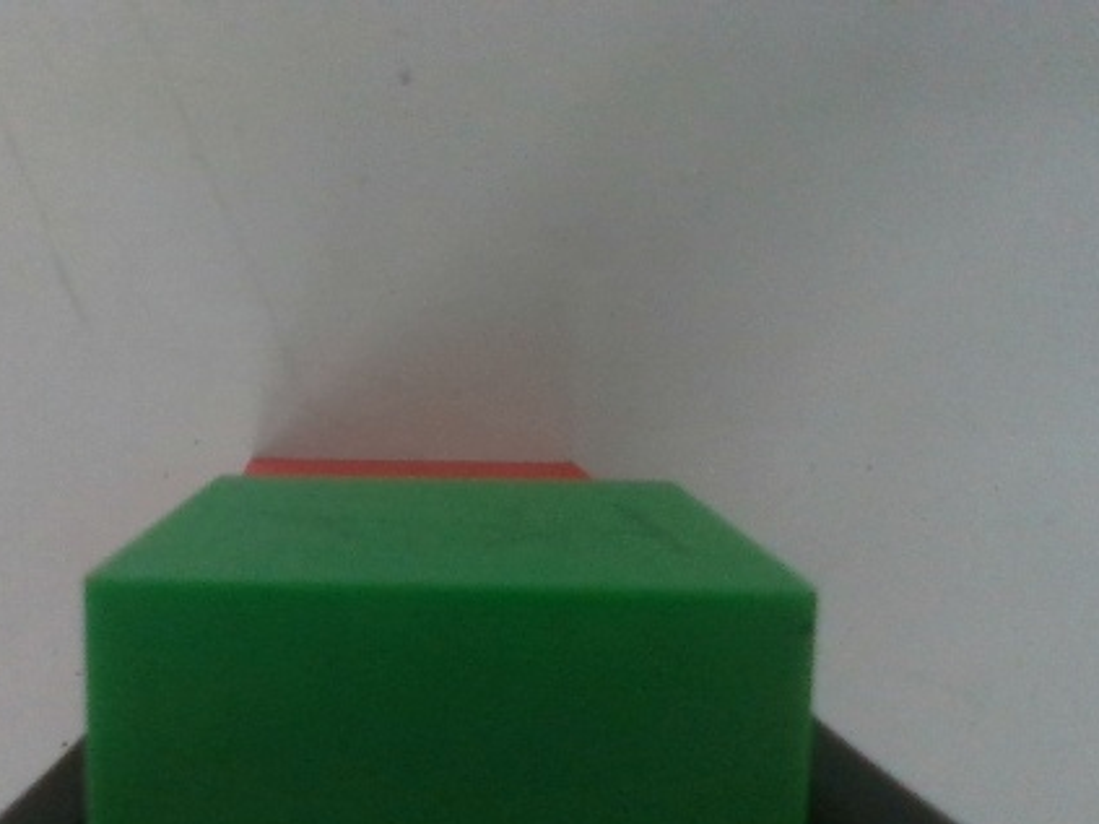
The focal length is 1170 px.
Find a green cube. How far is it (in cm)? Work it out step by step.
Pixel: (450, 684)
Edge pixels: (89, 707), (809, 707)
Span in the image = 809 - 89 = 720 px
True span ≈ 5.4 cm
Distance from the camera = focal length × true span / span in the image = 1170 × 5.4 / 720 = 8.8 cm
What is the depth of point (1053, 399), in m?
0.179
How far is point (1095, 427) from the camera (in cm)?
18.0
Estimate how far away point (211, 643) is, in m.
0.087
